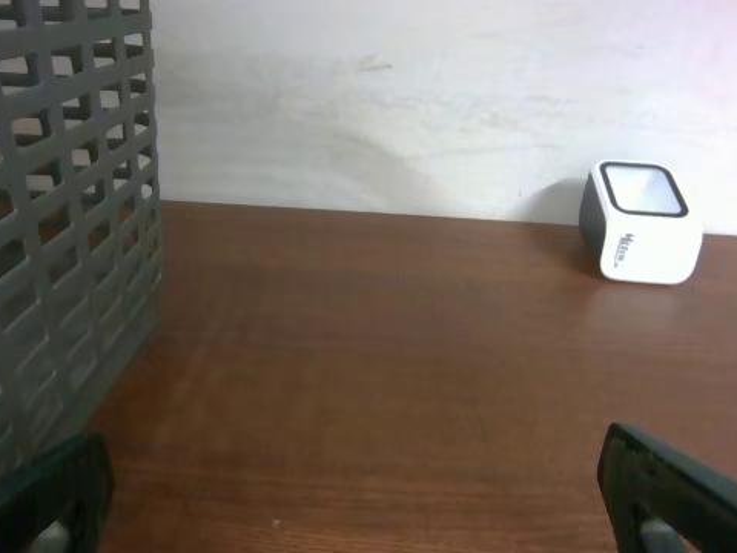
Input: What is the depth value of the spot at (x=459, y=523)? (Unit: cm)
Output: 26.9 centimetres from the camera.
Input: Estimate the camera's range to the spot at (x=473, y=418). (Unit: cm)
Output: That's 33.5 centimetres.
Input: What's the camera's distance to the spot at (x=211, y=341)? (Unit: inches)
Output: I'd say 15.6 inches.
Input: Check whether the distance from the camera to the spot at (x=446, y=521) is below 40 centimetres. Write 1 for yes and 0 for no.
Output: 1
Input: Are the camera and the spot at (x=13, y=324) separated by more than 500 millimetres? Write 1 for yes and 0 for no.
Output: 0
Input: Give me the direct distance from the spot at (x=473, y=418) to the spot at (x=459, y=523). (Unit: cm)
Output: About 8.0 centimetres apart.
